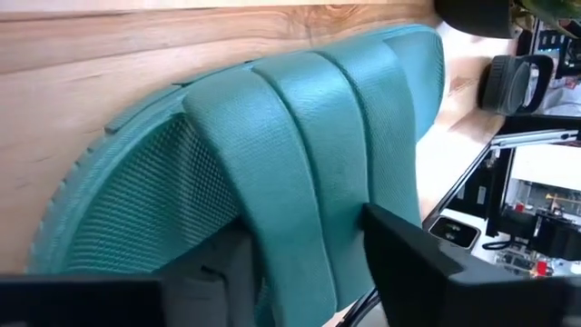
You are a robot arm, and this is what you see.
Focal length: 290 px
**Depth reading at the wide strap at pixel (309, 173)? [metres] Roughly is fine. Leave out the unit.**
0.09

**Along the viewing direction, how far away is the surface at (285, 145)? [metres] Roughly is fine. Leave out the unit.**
0.08

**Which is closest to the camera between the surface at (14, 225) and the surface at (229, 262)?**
surface at (229, 262)

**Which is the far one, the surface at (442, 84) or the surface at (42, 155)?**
surface at (442, 84)

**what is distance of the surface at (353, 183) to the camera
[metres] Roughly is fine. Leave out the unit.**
0.10

